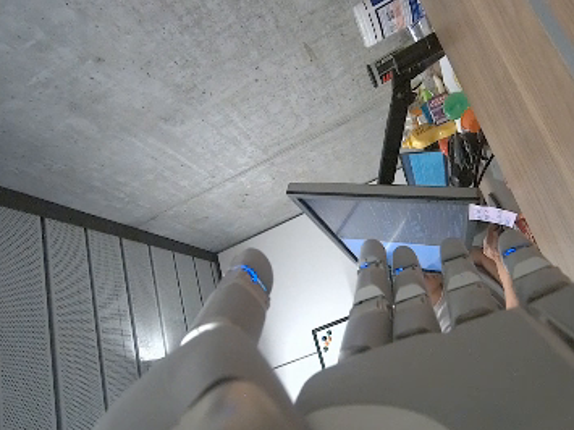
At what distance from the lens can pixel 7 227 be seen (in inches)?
59.49

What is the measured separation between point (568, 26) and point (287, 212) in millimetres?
2214

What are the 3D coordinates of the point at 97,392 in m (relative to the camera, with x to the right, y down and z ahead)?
(-0.765, 0.672, 1.518)

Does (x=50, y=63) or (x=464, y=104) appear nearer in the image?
(x=464, y=104)

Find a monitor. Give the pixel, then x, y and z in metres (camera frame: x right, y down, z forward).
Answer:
(392, 201), at (0.199, -0.023, 0.655)

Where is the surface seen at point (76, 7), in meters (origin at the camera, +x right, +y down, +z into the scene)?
(-0.534, -0.489, 1.038)

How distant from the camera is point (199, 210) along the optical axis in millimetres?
2128

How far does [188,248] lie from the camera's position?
2473 mm

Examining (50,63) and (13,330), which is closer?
(50,63)

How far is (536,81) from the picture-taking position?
1.047 ft

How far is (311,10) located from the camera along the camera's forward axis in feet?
3.912

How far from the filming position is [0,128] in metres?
1.320

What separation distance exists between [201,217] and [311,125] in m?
0.889

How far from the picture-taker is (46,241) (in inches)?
63.75

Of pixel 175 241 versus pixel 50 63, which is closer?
pixel 50 63

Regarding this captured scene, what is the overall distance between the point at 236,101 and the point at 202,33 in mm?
307

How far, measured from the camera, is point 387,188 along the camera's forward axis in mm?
648

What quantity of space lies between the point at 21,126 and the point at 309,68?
1.002m
